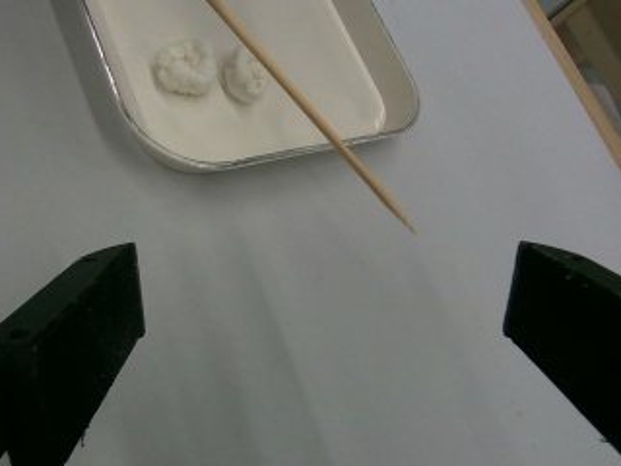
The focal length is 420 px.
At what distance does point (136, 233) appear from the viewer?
0.462ft

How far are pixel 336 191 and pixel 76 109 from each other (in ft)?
0.36

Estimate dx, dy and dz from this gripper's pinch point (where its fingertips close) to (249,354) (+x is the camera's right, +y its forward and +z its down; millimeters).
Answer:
(-23, 34, 36)

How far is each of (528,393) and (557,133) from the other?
204 millimetres

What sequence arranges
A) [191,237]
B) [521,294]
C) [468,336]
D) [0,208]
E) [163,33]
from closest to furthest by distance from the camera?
[521,294]
[0,208]
[191,237]
[163,33]
[468,336]

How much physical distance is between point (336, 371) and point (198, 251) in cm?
6.9

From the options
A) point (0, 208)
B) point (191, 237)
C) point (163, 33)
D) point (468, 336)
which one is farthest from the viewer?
point (468, 336)

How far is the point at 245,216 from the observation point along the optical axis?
6.50 inches

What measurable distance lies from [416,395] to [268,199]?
3.98 inches

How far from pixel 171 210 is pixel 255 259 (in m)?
0.04

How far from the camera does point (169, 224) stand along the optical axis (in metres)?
0.15

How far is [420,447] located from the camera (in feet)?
0.55

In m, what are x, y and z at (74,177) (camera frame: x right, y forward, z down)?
(-0.080, 0.137, -0.019)

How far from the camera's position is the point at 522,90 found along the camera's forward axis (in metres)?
0.32

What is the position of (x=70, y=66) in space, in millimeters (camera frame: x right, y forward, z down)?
(-89, 150, -62)

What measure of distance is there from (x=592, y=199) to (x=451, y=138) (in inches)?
5.43

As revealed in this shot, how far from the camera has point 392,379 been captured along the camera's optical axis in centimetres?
17.3

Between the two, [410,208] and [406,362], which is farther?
[410,208]

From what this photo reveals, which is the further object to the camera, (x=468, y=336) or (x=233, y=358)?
(x=468, y=336)

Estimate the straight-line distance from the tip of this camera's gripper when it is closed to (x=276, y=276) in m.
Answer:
0.05

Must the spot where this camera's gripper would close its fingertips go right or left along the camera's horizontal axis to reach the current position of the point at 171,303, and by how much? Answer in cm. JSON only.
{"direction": "left", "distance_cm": 4.8}

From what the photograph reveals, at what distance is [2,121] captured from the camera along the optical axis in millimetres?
131

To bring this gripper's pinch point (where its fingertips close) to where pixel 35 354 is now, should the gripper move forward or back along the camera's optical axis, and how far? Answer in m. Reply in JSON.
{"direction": "back", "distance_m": 0.059}

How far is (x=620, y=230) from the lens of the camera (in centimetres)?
31.8

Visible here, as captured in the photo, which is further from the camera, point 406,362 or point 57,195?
point 406,362

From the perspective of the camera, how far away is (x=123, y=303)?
0.07 m

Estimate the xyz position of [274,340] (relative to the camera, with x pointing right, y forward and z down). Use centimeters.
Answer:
(-1.3, 15.3, 3.9)
